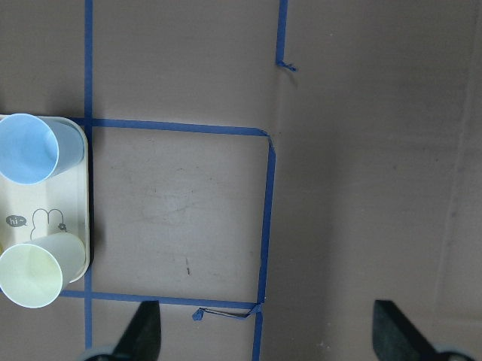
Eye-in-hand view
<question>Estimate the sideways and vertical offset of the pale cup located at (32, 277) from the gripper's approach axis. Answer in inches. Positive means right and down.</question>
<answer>(-11.1, 3.8)</answer>
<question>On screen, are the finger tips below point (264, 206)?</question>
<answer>yes</answer>
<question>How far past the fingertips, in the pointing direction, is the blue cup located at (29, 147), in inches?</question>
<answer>11.0</answer>
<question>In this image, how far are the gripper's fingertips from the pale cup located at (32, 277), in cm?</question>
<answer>40.3</answer>
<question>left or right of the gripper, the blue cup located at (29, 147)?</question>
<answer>left</answer>
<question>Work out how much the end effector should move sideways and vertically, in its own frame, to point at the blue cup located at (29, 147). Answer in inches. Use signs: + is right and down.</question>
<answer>(-11.0, -2.7)</answer>
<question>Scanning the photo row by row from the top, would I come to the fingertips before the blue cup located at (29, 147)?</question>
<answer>no</answer>
